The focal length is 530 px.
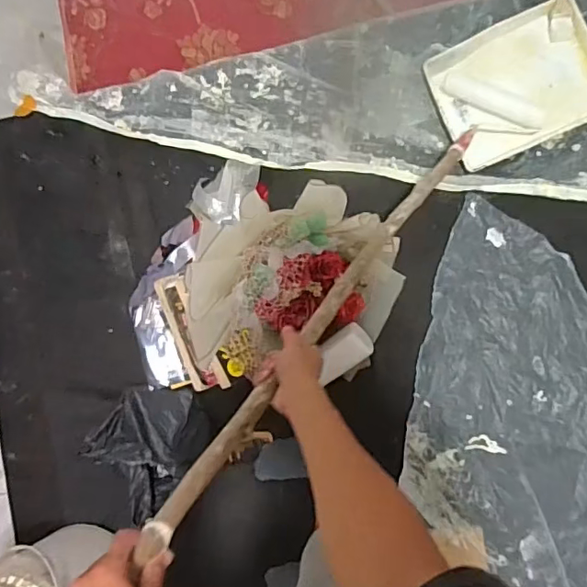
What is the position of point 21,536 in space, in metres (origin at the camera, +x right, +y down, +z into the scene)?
(-0.674, 0.600, 1.264)

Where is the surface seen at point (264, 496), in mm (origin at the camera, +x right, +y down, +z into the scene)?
(-74, 488, 1247)

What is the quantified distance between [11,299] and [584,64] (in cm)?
149.7

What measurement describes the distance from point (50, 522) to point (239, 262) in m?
0.741

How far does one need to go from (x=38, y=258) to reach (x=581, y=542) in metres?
1.439

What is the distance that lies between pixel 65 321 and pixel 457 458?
1.014 m

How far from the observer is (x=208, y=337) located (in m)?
1.111

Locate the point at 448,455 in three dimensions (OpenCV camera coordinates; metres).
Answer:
(0.342, 0.362, 1.173)

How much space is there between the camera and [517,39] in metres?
1.285

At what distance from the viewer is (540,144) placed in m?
1.269

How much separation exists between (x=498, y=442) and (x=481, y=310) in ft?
0.972

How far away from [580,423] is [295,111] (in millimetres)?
982

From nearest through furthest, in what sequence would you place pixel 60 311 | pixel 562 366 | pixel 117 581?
pixel 117 581 < pixel 562 366 < pixel 60 311

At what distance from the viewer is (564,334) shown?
3.929 feet

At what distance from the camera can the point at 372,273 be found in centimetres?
121.4

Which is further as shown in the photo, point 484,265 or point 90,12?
point 90,12

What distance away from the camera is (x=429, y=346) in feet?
4.010

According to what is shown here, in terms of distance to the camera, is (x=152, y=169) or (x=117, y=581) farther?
(x=152, y=169)

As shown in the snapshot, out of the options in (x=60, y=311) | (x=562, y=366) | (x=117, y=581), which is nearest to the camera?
(x=117, y=581)

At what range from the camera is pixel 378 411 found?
3.977ft

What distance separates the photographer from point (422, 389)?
1.192 meters

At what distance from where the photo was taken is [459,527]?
3.798ft

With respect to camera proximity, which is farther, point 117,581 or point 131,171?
point 131,171
